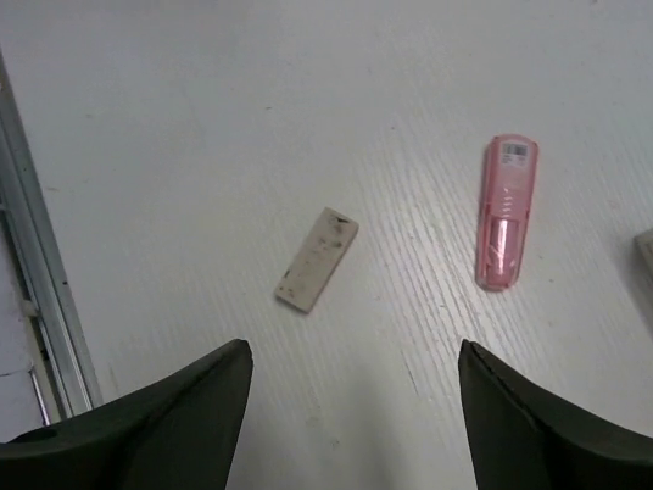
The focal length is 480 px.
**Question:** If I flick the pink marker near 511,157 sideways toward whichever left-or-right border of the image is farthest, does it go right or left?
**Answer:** Left.

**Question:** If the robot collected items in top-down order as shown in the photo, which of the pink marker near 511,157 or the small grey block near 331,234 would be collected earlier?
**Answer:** The pink marker.

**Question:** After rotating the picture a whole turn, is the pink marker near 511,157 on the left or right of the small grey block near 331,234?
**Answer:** Right.

